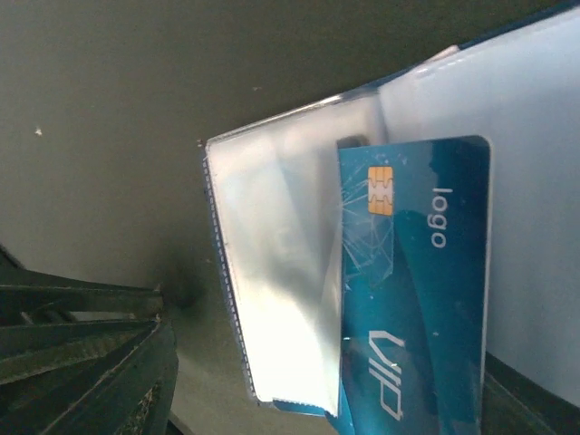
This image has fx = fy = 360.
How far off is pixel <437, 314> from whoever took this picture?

0.072 m.

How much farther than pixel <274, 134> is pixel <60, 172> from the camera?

0.105 m.

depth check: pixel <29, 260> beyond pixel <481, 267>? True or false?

True.

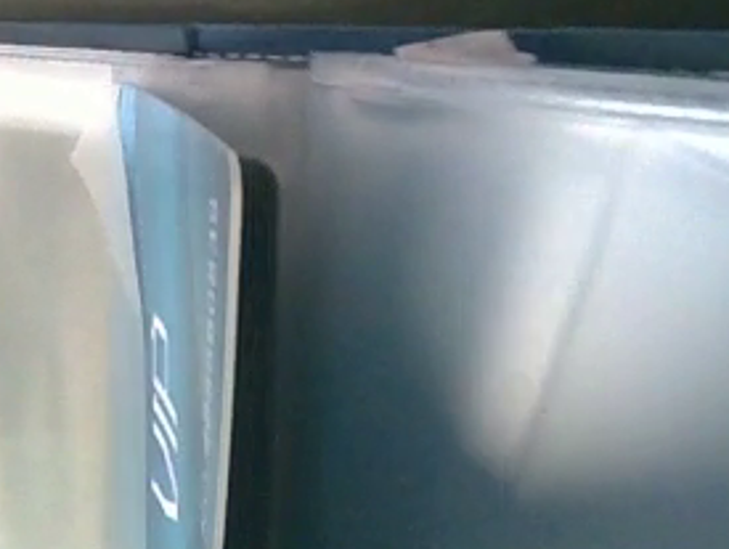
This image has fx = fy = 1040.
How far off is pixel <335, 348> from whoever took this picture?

0.104 m.

